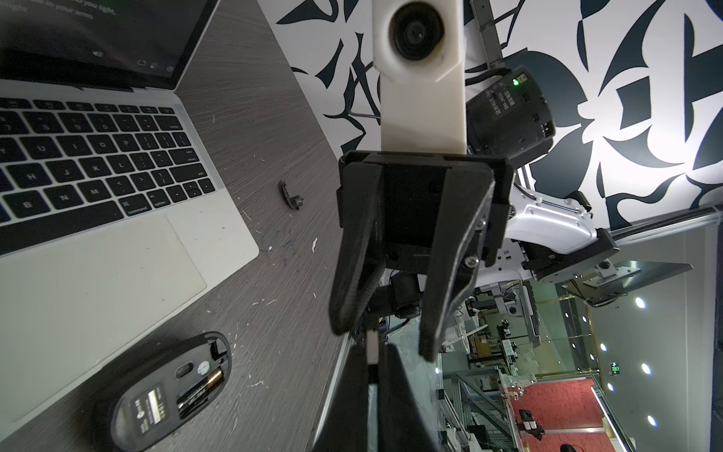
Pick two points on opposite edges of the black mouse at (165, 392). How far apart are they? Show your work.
True size: about 5.7 cm
Edges: (145, 362), (185, 423)
Apparent size = sqrt((185 - 145)^2 + (423 - 362)^2) = 73 px
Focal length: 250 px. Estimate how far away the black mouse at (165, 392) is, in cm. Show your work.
Depth = focal length * true size / apparent size = 250 * 5.7 / 73 = 19.5 cm
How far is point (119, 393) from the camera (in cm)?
17.7
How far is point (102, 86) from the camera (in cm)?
24.3
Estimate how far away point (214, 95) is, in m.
0.374
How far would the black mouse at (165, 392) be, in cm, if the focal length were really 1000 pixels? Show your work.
Depth = focal length * true size / apparent size = 1000 * 5.7 / 73 = 78.1 cm
